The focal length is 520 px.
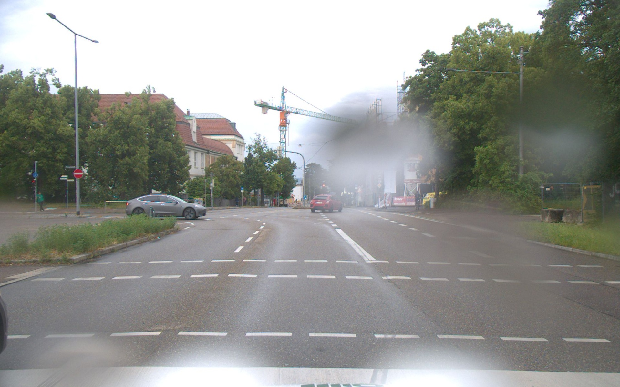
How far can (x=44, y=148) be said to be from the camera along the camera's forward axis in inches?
1968

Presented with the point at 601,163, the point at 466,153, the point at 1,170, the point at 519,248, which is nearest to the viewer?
the point at 519,248

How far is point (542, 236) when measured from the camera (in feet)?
56.9

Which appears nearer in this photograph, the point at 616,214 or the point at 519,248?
the point at 519,248

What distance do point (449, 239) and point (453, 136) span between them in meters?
23.6

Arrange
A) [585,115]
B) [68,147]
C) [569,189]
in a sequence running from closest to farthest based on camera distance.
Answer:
[585,115], [569,189], [68,147]

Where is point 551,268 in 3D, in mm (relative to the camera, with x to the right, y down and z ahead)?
(5065, 1604, 11156)

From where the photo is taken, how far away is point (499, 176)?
1451 inches

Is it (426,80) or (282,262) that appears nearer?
(282,262)

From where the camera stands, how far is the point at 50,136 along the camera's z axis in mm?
50390

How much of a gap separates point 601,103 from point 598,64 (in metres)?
1.27

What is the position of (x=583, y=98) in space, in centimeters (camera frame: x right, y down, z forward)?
(976, -317, 1895)

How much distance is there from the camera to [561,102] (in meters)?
20.6

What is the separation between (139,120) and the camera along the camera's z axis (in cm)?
5414

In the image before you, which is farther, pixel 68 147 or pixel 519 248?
pixel 68 147

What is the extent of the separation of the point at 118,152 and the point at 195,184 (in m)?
20.3

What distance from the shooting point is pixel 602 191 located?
23484 millimetres

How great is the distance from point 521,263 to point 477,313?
5.65 m

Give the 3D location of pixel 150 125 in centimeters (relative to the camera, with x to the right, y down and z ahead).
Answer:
(-1928, -725, 6113)

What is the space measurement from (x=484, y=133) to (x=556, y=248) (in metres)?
24.2

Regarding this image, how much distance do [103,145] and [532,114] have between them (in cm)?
3875

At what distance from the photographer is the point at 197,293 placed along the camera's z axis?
7832mm

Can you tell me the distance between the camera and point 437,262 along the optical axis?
11.7 meters
